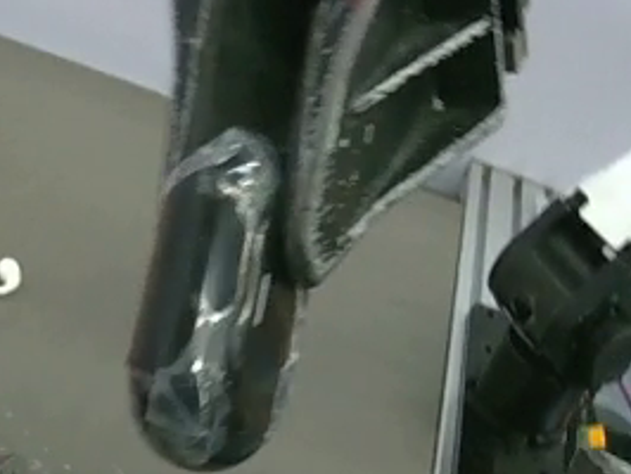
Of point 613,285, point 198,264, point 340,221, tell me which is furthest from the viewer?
point 613,285

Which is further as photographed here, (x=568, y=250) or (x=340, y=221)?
(x=568, y=250)

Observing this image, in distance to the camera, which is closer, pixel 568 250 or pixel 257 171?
pixel 257 171

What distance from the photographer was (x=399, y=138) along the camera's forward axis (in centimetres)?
21.2

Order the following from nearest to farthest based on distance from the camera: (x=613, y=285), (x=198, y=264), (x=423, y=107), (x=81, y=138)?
(x=198, y=264) → (x=423, y=107) → (x=613, y=285) → (x=81, y=138)

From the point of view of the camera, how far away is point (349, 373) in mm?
595

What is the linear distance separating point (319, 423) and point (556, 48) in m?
0.413

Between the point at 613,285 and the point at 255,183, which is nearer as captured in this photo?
the point at 255,183

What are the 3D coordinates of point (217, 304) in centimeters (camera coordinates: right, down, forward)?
(-1.8, 1.2, 16.4)

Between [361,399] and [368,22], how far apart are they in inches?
16.29

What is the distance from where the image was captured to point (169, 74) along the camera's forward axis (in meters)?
0.846

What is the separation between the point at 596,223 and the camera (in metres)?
0.504

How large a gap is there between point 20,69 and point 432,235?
356 millimetres

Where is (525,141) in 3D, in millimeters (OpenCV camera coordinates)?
(186, -83, 847)

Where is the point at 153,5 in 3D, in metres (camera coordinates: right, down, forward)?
(-0.139, -0.195, 0.817)

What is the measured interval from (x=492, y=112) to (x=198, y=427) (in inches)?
4.28

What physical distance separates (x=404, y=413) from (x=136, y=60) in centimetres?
43.5

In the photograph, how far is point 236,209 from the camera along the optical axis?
169 millimetres

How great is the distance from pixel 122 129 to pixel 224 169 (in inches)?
22.89

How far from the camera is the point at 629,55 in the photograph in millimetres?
791

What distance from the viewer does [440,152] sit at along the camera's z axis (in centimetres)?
21.6

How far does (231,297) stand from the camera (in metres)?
0.166

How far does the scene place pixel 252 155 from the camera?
0.580 feet
